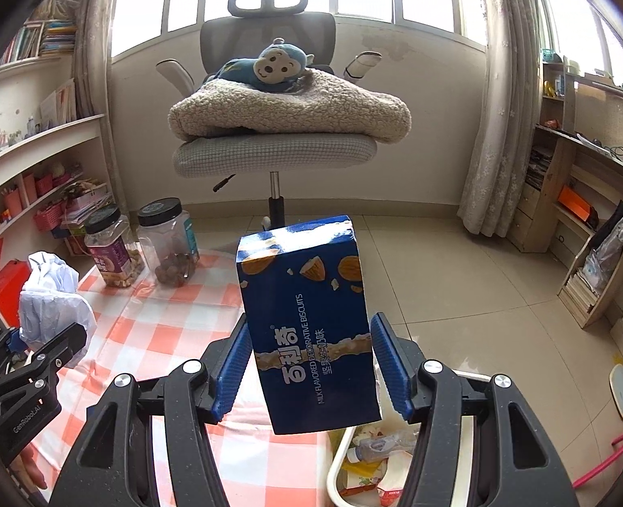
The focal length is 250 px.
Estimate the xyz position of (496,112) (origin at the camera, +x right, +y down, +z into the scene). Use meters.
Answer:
(0.842, -0.654, 0.769)

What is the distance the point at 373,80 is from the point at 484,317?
3.740 ft

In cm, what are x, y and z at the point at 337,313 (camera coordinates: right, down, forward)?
(1.1, 2.6, 10.5)

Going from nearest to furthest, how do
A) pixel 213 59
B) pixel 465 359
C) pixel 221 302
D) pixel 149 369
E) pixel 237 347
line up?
pixel 237 347, pixel 149 369, pixel 221 302, pixel 465 359, pixel 213 59

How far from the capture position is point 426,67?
90.4 cm

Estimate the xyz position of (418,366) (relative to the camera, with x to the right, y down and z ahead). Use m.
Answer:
(0.038, 0.040, 0.076)

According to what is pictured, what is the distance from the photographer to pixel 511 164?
0.865m

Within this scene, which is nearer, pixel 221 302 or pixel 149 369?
pixel 149 369

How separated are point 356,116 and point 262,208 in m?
0.938

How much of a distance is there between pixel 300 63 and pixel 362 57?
19.9 centimetres

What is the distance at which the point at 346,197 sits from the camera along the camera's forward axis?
4.307 ft

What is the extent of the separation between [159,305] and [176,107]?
16.53 inches

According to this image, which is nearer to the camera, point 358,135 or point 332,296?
point 332,296

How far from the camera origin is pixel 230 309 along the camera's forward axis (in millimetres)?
408

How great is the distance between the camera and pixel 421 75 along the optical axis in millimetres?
934

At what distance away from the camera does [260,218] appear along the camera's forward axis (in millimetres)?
1323

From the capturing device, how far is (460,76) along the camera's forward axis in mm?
901

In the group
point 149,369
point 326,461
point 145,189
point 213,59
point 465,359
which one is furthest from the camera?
point 145,189

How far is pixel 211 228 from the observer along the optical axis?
4.056ft

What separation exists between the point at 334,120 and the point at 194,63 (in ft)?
3.326

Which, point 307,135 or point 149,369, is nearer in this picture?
point 149,369

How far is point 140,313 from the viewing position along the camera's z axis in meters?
0.387

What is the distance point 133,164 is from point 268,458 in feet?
4.996
